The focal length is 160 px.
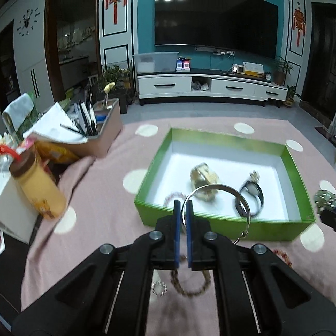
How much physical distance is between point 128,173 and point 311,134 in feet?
6.882

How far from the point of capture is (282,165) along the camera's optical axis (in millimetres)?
298

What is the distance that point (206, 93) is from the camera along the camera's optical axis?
5.519 feet

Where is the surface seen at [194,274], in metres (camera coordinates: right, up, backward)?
(0.035, -0.156, -0.192)

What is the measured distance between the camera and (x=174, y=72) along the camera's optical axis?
60.26 inches

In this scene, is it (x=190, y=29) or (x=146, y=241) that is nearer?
(x=146, y=241)

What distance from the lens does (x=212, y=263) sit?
0.064 meters

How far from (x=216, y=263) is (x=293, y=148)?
1.727ft

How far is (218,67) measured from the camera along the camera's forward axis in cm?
171.4

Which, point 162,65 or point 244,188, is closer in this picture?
point 244,188

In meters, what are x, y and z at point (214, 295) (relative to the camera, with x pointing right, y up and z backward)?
(0.060, -0.182, -0.164)

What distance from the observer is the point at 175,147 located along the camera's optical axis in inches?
14.94

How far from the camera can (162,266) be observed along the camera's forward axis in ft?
0.219

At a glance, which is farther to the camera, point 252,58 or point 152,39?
point 252,58

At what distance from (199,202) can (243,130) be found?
0.326 meters

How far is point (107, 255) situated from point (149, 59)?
1819 mm

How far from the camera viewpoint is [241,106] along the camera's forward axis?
5.699 ft

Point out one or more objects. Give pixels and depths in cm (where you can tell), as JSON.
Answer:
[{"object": "black watch", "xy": [251, 199], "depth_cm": 27.8}, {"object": "silver bangle", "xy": [218, 186]}, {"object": "yellow bottle", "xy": [39, 189]}, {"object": "gold watch", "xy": [205, 181]}, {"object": "pen-filled organizer", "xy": [99, 134], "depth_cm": 35.8}]
